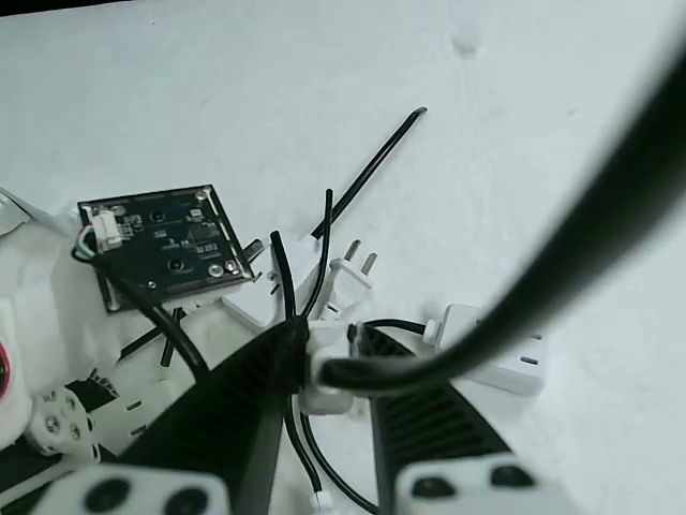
viewer distance to the surface at (x=311, y=148) (centimetres): 30.1
the surface at (x=411, y=236) observed depth (centimetres): 26.4
measured depth of the surface at (x=659, y=323) (centimetres): 22.7
the surface at (x=481, y=58) observed depth (centimetres): 32.2
dist the surface at (x=430, y=40) to the surface at (x=481, y=58) (centimetres): 3.8
the surface at (x=430, y=40) z-depth (centimetres): 33.4
camera depth of the surface at (x=213, y=86) (centimetres): 33.7
